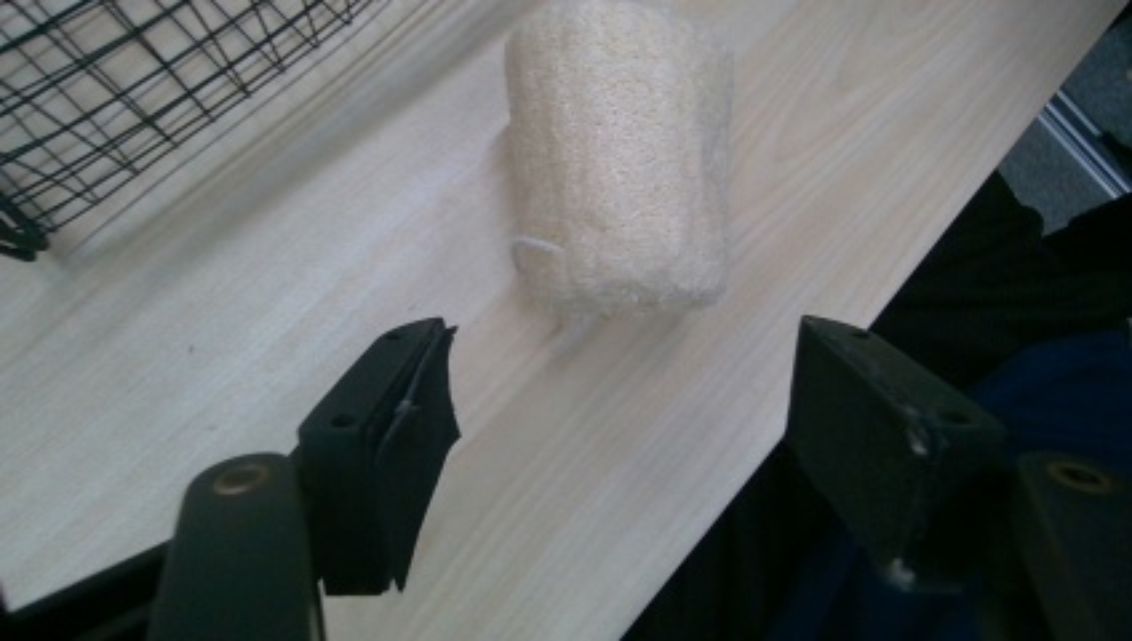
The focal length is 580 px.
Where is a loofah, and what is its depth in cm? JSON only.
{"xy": [620, 161], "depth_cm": 14.2}
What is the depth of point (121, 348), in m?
0.168
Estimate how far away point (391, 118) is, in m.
0.191
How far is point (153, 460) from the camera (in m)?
0.167
